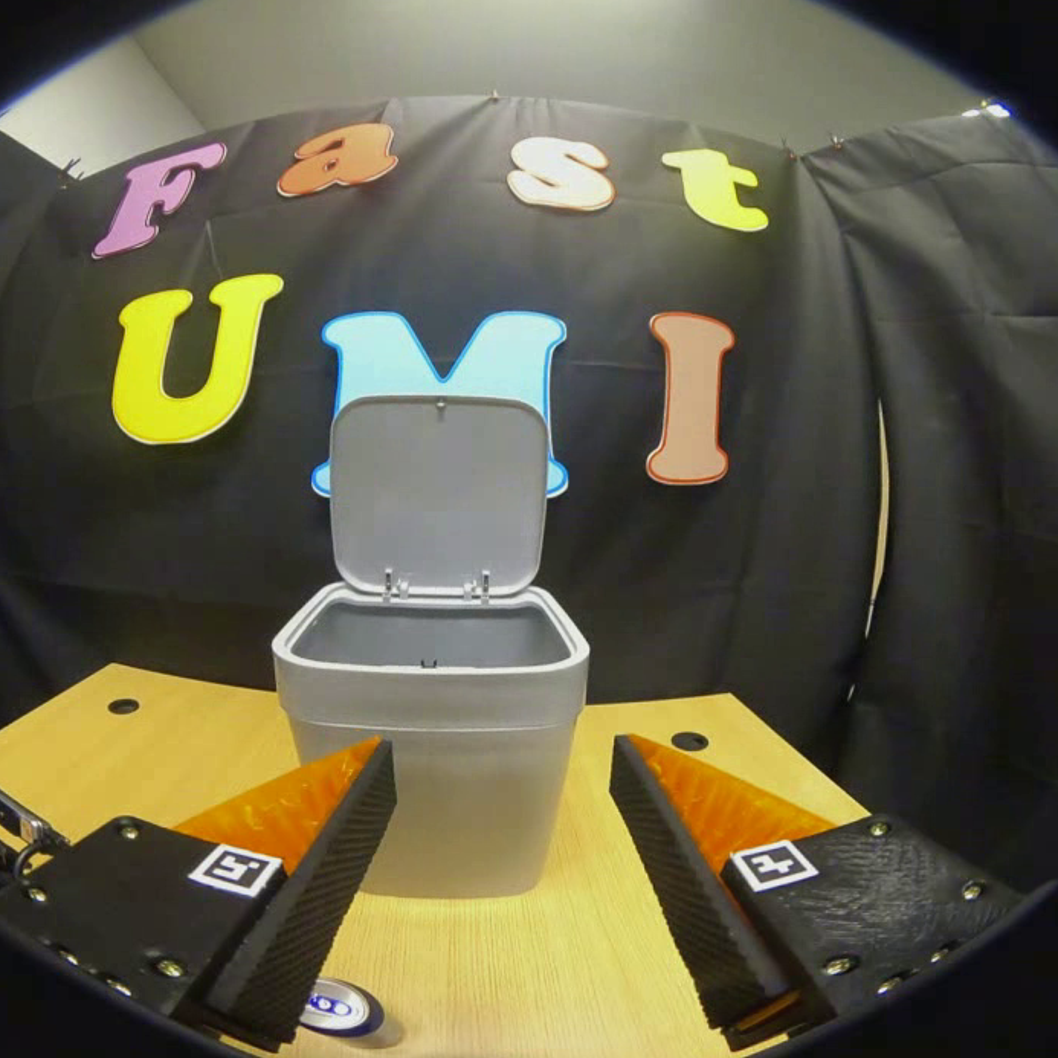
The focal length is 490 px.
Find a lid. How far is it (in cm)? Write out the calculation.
Position in the image: (438, 475)
Endpoints: (332, 495), (544, 495)
Span in pixels = 544 − 332 = 212 px
Physical span ≈ 18.9 cm
Distance from the camera = focal length × physical span ÷ span in pixels = 490 × 18.9 ÷ 212 = 43.7 cm
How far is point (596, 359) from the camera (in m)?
0.628
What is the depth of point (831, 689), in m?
0.700
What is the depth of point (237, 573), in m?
0.650
